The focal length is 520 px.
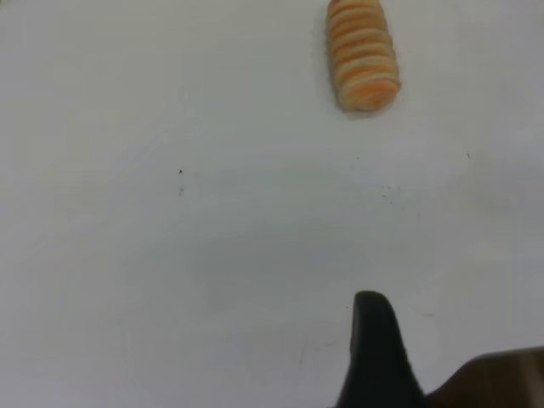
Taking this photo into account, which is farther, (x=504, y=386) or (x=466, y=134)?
(x=466, y=134)

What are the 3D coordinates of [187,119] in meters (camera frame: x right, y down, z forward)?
(-0.091, -0.092, 0.526)

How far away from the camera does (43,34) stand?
0.586 metres

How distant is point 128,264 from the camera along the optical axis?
45.7cm

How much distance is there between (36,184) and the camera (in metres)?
0.498

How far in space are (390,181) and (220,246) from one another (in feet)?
0.552

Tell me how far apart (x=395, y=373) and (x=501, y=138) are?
46.4 centimetres

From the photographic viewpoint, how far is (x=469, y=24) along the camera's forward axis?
56.9cm

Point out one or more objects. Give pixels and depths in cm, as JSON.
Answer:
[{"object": "long bread", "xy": [363, 55], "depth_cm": 50.6}, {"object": "bare bench", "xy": [212, 256], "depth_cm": 45.7}]

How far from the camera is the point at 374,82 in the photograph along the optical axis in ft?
1.615

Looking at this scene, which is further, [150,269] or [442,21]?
[442,21]

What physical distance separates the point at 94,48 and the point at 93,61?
20mm

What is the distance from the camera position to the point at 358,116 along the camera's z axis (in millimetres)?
520

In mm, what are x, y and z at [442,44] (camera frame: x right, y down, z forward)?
(175, -176, 557)

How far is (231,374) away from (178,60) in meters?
0.335

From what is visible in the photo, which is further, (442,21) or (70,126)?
(442,21)

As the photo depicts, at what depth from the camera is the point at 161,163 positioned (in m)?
0.503

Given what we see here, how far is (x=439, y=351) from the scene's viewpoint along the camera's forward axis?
1.356ft
